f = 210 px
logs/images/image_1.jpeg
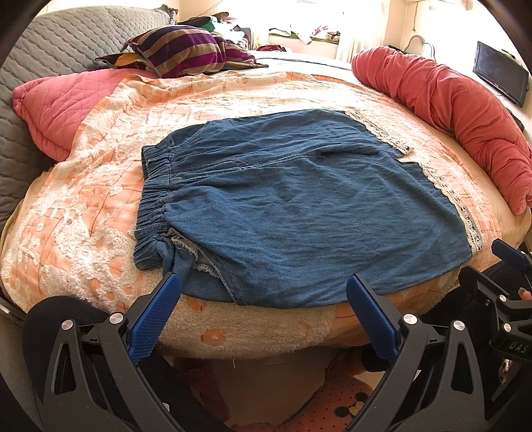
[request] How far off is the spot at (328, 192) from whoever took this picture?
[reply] Roughly 9.3 inches.
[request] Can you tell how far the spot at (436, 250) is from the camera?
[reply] It's roughly 7.5 inches from the lens.
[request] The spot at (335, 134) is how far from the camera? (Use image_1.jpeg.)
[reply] Around 13.7 inches.
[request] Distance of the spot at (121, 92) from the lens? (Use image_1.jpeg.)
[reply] Around 14.6 inches.
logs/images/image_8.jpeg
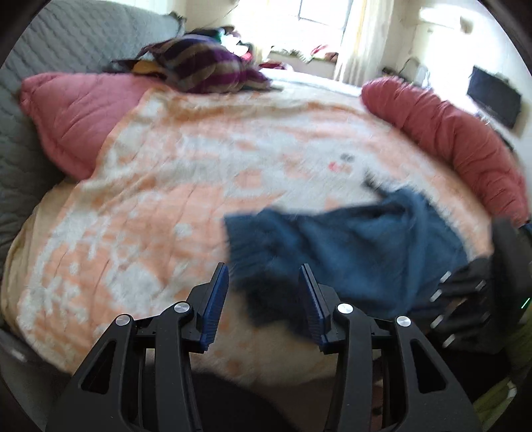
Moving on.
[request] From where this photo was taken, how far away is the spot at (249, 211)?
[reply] Maybe 11.4 inches.
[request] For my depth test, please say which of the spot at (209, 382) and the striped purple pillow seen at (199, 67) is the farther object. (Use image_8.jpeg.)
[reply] the striped purple pillow seen at (199, 67)
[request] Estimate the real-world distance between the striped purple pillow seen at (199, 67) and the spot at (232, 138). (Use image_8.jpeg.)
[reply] Looks like 14.3 inches.
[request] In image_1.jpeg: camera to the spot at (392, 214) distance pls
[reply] Depth: 8.6 inches.
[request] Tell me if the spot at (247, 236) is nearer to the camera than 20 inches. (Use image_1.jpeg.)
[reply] yes
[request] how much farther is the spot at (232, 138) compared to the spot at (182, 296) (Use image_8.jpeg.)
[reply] Estimated 10.3 inches.
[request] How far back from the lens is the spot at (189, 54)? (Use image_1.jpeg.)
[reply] Close to 20.4 inches.
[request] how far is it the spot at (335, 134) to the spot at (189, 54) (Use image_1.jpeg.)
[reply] Roughly 24.1 inches.
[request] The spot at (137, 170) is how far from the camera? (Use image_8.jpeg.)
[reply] It's about 12.4 inches away.
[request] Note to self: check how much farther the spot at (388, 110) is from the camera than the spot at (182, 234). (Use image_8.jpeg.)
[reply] Approximately 20.4 inches.
